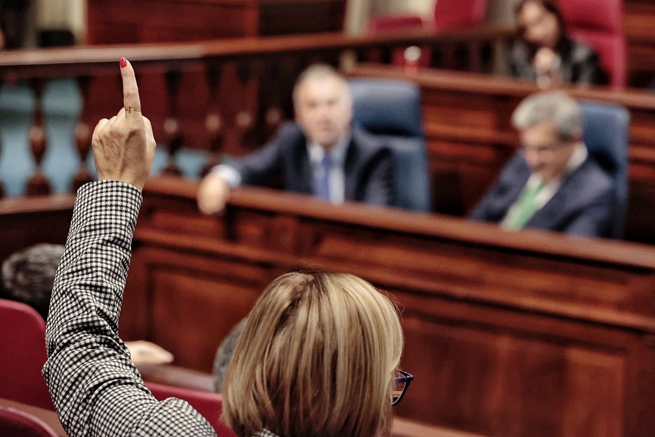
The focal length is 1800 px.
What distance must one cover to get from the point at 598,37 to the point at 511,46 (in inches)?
28.3

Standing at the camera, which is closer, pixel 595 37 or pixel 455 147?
pixel 455 147

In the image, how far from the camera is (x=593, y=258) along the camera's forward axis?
436 centimetres

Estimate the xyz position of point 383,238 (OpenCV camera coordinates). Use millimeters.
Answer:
(152, 53, 4875)

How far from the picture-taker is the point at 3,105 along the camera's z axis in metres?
10.5

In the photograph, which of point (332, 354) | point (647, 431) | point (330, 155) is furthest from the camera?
point (330, 155)

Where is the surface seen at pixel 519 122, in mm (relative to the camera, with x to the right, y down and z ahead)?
(625, -313, 5879)

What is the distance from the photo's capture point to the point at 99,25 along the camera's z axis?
1002 cm

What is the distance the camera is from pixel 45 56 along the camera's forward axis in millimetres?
5687

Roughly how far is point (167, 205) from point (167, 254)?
15 cm

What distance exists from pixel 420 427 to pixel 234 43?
3.72 metres

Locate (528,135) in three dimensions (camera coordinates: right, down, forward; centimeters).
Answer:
(65, -27, 584)

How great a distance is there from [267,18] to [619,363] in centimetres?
541

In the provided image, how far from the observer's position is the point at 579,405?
436cm

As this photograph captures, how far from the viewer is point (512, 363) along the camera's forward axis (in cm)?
450

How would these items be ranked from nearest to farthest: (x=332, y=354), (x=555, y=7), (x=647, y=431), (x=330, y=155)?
(x=332, y=354), (x=647, y=431), (x=330, y=155), (x=555, y=7)

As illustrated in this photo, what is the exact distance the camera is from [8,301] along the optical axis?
9.25ft

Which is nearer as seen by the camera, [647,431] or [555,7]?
[647,431]

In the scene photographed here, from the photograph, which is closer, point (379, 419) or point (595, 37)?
point (379, 419)

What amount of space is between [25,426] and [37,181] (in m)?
3.87

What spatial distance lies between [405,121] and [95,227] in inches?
182

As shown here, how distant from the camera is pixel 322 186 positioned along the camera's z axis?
6223 mm

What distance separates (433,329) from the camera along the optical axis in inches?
185
